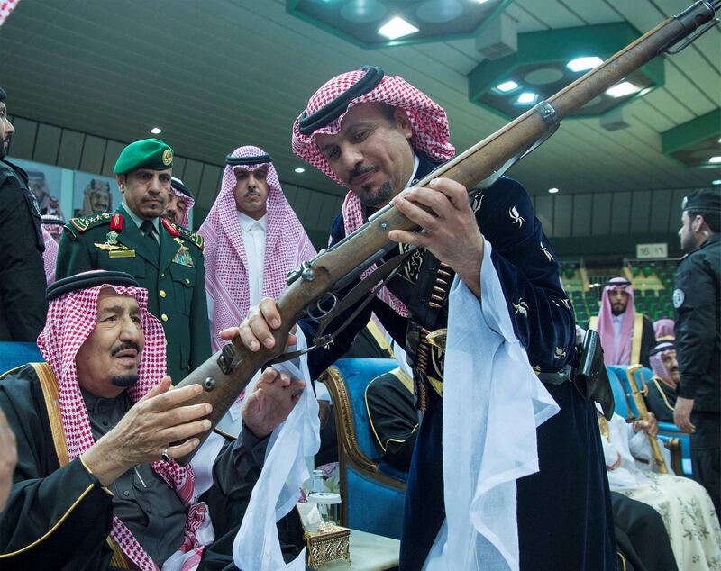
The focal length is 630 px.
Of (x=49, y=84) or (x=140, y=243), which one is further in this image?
(x=49, y=84)

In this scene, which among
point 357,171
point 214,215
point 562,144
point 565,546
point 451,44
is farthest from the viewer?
point 562,144

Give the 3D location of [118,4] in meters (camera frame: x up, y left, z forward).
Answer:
(3.11, 2.67, 6.91)

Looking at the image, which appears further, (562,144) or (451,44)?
(562,144)

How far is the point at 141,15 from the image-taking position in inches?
283

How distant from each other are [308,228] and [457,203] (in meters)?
15.8

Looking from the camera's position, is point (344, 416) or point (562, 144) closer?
point (344, 416)

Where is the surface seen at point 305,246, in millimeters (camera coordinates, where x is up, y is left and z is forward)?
(252, 350, 4027)

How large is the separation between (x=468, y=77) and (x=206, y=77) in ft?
12.3

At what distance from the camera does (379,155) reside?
1.67m

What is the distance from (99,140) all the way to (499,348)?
12.1 meters

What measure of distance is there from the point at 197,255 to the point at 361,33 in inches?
184

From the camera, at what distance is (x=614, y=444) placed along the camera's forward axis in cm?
374

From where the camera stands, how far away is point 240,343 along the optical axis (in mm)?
1514

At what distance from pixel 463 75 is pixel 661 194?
10.2 m

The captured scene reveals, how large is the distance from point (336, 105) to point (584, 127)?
1023 centimetres

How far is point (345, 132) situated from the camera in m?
1.72

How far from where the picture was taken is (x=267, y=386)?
170 centimetres

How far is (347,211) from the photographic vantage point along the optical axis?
183cm

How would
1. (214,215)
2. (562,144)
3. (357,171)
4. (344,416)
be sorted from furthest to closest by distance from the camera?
1. (562,144)
2. (214,215)
3. (344,416)
4. (357,171)

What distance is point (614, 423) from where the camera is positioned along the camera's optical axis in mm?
3965

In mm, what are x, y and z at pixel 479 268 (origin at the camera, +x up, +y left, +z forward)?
(35, -246, 1303)

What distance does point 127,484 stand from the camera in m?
1.84
